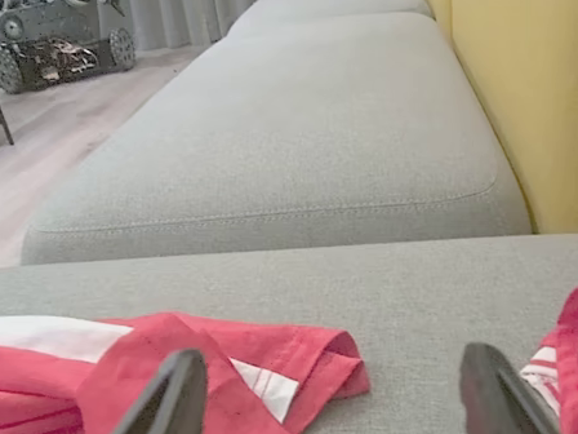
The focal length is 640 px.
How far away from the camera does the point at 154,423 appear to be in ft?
0.289

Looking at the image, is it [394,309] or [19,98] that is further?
[19,98]

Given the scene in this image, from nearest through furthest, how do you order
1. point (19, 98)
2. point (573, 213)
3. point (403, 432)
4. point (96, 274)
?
point (403, 432)
point (96, 274)
point (573, 213)
point (19, 98)

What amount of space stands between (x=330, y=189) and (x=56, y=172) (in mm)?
1566

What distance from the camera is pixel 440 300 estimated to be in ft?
1.225

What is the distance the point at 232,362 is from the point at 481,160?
47.6 cm

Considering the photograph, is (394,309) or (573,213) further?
(573,213)

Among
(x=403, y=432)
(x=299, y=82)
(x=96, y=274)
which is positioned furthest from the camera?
(x=299, y=82)

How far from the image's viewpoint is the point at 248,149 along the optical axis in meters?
0.751

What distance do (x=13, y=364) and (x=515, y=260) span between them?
309mm

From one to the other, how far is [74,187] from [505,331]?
562 millimetres

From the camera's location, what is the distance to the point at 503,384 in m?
0.092

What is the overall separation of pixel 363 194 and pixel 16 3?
340.3 cm

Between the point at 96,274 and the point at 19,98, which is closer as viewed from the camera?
the point at 96,274

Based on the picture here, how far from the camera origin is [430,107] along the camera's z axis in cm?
83.3

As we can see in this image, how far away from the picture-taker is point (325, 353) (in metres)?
0.301

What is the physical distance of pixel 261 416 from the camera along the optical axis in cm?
25.1

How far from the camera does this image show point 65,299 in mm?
451

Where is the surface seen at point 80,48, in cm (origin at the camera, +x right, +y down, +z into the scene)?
(-102.1, -81.3, 334.9)

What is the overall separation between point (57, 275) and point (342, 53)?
76.2 cm

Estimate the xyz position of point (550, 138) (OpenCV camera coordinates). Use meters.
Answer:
(0.253, -0.075, 0.619)

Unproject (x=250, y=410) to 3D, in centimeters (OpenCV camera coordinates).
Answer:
(-1.6, 7.8, 25.1)

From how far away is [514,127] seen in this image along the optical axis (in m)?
0.750
